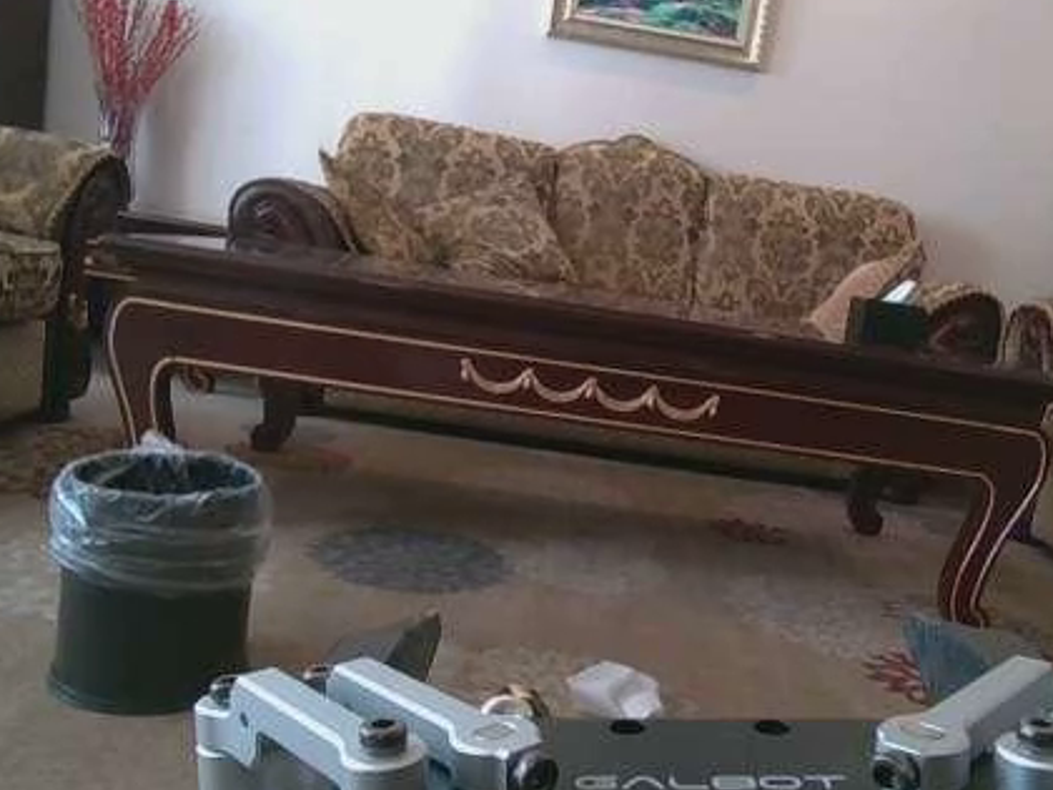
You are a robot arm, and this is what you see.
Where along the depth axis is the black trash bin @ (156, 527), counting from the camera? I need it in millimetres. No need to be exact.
1096 mm
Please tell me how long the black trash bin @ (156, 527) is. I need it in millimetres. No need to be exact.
341 mm
